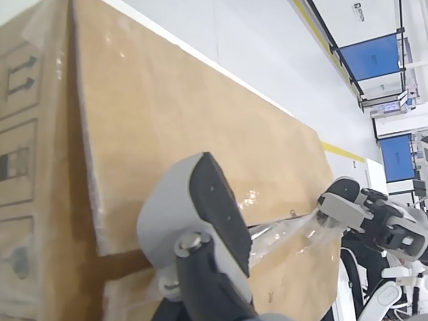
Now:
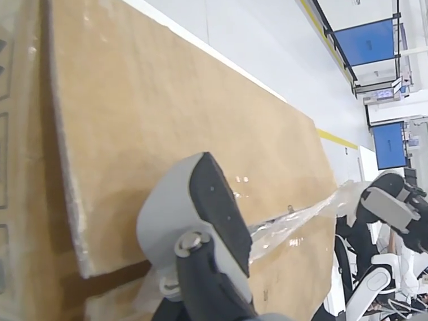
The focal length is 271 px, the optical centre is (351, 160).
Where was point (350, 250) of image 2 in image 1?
[359, 264]
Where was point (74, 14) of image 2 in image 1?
[96, 34]
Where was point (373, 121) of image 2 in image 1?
[380, 134]
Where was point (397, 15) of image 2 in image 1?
[401, 30]
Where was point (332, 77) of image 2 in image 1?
[339, 92]
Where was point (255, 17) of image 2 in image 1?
[263, 36]
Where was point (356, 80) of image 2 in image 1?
[362, 94]
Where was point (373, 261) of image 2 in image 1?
[383, 274]
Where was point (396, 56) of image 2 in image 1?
[401, 69]
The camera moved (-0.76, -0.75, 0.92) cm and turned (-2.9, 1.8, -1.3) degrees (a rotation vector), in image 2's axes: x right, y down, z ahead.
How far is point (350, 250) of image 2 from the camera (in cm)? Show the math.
Match in image 1: (359, 264)
Lens distortion: small
Without the rotation = (359, 264) rotated by (2.9, -1.8, 1.3) degrees = (348, 249)
Disparity in x = 348 - 350 = -2 px, too small to triangulate
Depth: about 222.9 cm
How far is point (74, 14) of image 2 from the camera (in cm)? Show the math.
Match in image 1: (96, 34)
Lens distortion: too large to triangulate
Depth: about 9.3 cm
